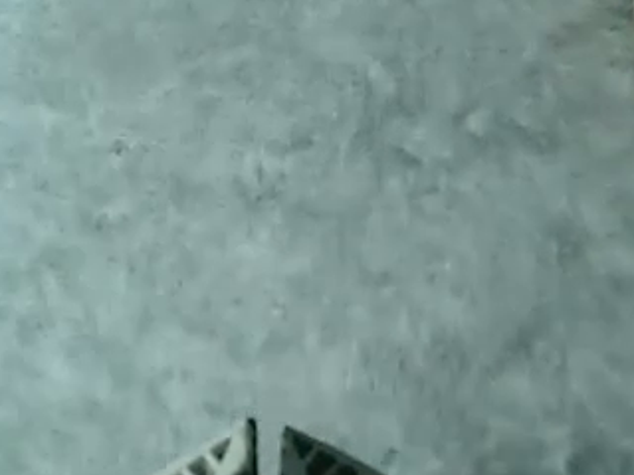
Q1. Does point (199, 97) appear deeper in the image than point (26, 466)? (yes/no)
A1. yes

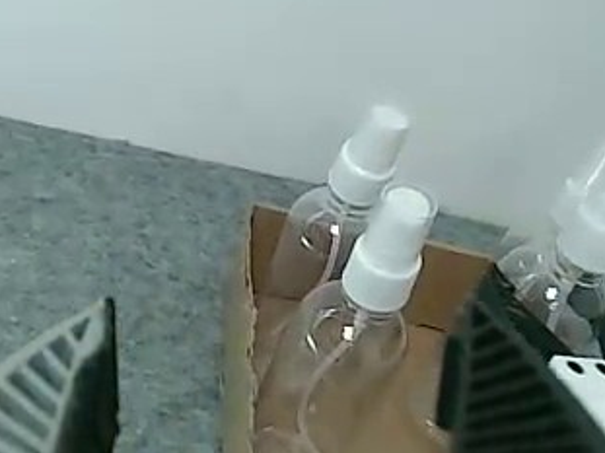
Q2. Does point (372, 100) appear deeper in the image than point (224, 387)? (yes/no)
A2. yes

